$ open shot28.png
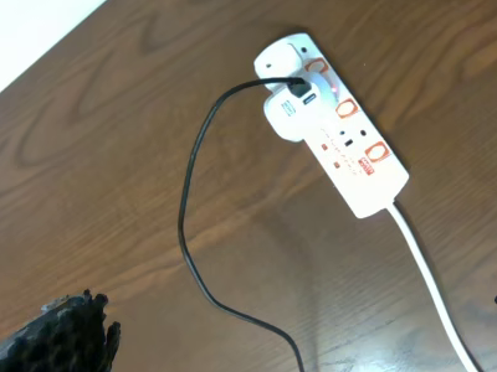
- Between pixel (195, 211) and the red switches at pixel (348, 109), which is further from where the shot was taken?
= pixel (195, 211)
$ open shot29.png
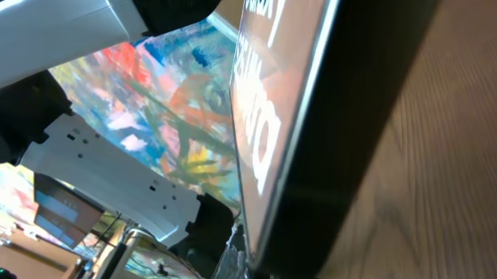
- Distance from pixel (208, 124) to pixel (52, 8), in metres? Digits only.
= 0.892
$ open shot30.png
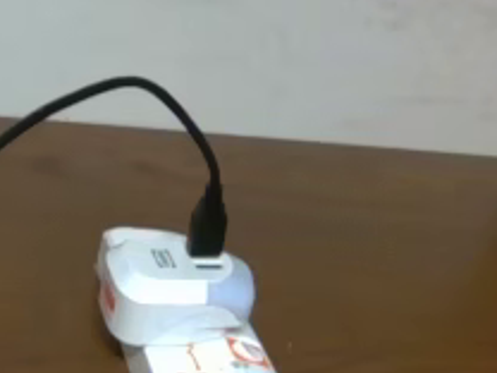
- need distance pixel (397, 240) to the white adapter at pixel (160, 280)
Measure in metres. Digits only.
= 0.261
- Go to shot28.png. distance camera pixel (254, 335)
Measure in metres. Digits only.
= 0.451
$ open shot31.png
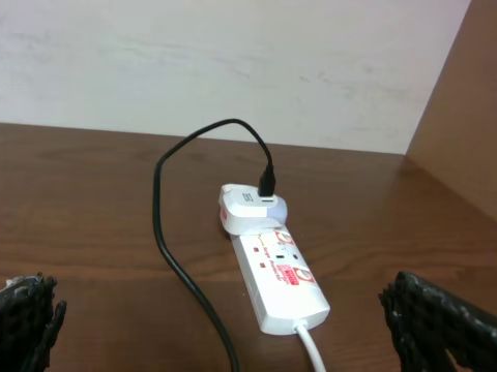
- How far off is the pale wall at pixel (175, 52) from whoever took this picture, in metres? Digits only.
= 0.533
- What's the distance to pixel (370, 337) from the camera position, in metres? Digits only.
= 0.310
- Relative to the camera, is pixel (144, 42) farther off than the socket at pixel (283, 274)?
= yes
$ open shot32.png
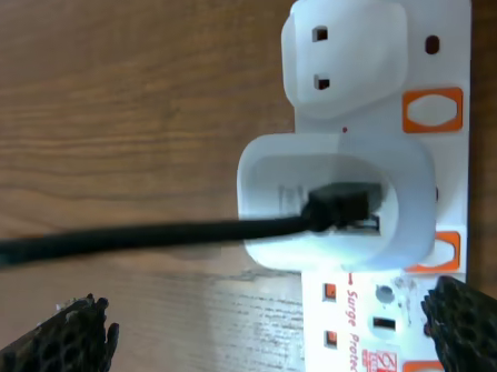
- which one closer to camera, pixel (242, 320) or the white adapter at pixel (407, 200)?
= white adapter at pixel (407, 200)
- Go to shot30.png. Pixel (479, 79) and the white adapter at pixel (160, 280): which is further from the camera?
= pixel (479, 79)
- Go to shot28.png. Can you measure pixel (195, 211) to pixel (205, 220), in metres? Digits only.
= 0.016
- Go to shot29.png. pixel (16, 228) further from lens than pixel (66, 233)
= yes
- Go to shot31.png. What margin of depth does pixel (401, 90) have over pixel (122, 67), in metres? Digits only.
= 0.156
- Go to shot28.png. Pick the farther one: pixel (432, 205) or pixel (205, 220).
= pixel (205, 220)
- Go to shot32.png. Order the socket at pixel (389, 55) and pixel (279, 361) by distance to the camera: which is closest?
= socket at pixel (389, 55)
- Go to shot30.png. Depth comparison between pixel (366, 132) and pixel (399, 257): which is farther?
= pixel (366, 132)
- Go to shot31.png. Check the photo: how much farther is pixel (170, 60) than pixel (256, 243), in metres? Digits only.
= 0.187
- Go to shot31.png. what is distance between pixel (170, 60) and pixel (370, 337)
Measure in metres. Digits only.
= 0.472
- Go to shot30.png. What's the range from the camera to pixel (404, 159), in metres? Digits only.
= 0.723
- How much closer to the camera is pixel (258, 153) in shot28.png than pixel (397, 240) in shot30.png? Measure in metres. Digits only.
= 0.117
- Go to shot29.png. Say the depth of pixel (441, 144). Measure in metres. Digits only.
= 0.331
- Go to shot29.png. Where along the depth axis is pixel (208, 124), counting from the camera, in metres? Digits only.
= 1.084
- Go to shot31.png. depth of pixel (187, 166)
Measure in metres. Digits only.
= 0.513
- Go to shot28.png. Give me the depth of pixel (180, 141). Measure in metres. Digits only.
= 0.492
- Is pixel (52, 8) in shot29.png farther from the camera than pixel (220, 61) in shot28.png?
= no
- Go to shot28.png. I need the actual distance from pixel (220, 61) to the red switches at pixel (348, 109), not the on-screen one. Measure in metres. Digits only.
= 0.170
